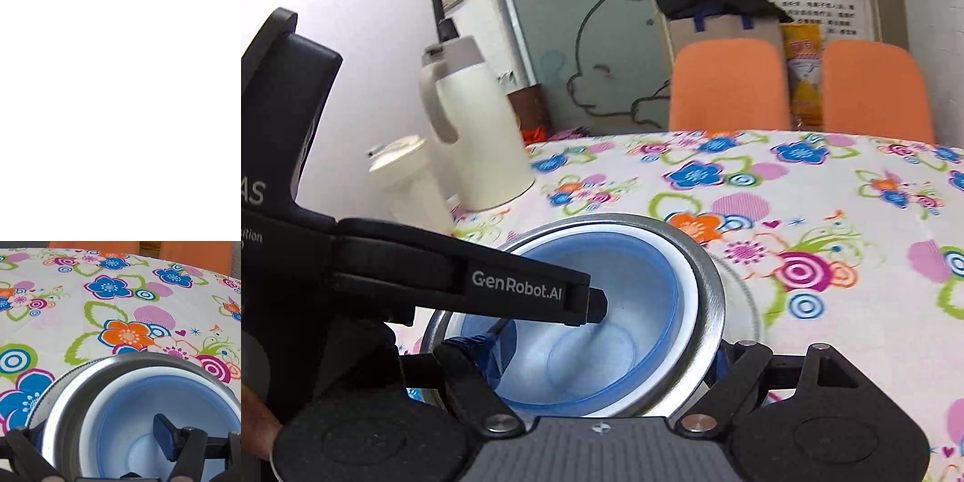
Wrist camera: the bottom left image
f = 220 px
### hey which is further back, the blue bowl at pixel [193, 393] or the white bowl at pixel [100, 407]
The more distant is the blue bowl.

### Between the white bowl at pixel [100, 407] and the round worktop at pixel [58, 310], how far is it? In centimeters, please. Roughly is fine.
It's about 21 cm.

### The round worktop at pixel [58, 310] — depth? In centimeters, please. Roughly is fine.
The round worktop at pixel [58, 310] sits about 29 cm away.

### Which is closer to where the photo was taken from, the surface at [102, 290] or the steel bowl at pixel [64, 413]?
Going with the steel bowl at pixel [64, 413].

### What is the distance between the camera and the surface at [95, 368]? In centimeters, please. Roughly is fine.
The depth is 14 cm.

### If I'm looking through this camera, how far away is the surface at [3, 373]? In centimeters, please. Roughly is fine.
About 21 cm.

